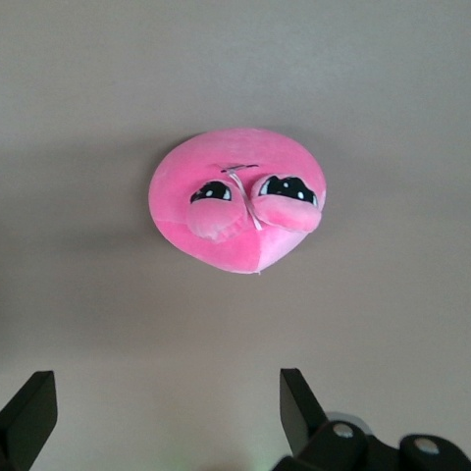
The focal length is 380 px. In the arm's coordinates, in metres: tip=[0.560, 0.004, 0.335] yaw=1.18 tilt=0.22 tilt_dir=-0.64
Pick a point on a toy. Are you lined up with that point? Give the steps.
Toy: at (235, 198)
Spot straight below the gripper: (197, 199)
Error right in the picture ≈ 0.037 m
Error up in the picture ≈ 0.041 m
Picture right, in the arm's axes = (cos(yaw), sin(yaw)) = (cos(1.18), sin(1.18)) = (0.381, 0.925)
Picture up, in the arm's axes = (-sin(yaw), cos(yaw)) = (-0.925, 0.381)
Move = error right × picture right + error up × picture up = 0.037 × (0.381, 0.925) + 0.041 × (-0.925, 0.381) = (-0.024, 0.050) m
Target = tip + move = (0.560, 0.004) + (-0.024, 0.050) = (0.536, 0.054) m
Distance to move = √((-0.024)² + 0.050²) = 0.055 m
Lined up (within 0.02 m)? 0.055 ≥ 0.02, so no
